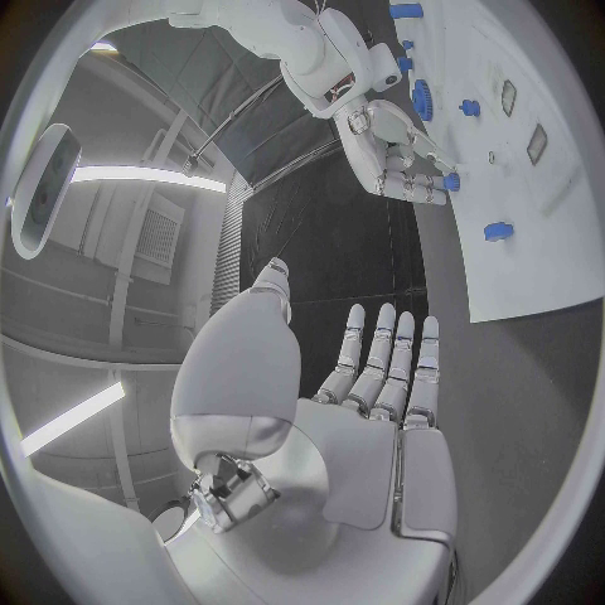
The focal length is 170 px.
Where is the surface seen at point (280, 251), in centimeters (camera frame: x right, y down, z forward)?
(-15.9, -27.4, 110.2)

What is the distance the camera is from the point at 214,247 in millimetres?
1682

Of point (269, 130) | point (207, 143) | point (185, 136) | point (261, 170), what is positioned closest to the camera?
point (207, 143)

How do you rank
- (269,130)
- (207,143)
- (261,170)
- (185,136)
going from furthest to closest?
(185,136) > (261,170) > (269,130) > (207,143)

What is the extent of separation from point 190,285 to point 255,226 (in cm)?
127.8

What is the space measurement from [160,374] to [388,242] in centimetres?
246.6

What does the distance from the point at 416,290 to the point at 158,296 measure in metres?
2.618

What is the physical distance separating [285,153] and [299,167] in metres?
0.171

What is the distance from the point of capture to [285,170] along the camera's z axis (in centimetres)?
117.0

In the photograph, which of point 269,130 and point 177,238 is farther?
point 177,238

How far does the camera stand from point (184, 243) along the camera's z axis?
1945mm

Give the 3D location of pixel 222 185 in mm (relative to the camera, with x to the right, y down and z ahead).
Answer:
(-895, -1026, 1588)

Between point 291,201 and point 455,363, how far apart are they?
3.683 feet

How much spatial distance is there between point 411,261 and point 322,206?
1.845ft

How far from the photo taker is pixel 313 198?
990 mm

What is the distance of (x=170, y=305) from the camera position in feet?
6.223

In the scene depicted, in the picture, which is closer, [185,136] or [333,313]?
[333,313]

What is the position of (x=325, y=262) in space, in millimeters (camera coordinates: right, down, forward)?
(116, -178, 922)

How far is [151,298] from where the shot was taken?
167.6cm

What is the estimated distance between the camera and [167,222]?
1.692m

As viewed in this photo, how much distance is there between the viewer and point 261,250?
1208 millimetres

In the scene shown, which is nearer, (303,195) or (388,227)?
(388,227)

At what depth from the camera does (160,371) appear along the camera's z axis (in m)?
1.564
